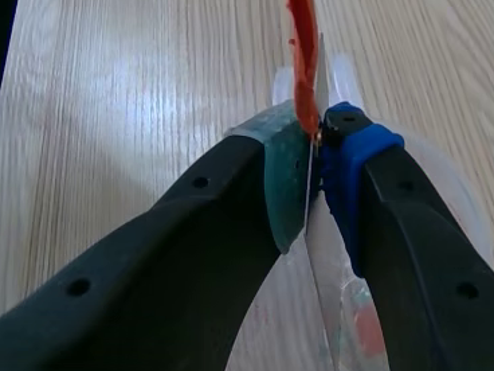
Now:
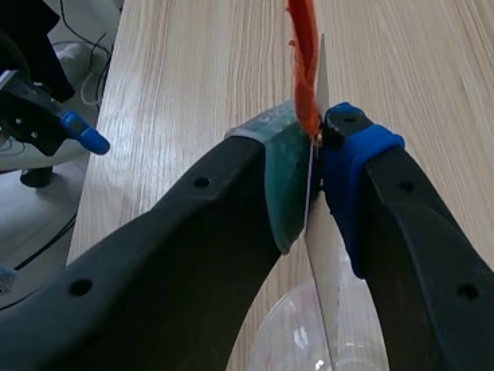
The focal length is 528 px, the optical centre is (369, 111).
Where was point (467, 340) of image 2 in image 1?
on the gripper
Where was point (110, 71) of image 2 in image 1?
out of view
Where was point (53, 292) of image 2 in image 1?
on the gripper
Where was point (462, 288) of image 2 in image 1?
on the gripper
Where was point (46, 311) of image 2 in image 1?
on the gripper
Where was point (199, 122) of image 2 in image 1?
out of view
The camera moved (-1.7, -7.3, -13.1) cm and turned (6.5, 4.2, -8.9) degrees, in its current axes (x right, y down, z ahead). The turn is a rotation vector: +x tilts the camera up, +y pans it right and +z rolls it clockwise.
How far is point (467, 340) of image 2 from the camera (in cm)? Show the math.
In image 1: it moves with the camera, so can't triangulate
Depth by eye ≈ 5.7 cm
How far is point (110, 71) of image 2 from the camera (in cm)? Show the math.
In image 1: out of view, so can't triangulate
Depth by eye ≈ 53.0 cm
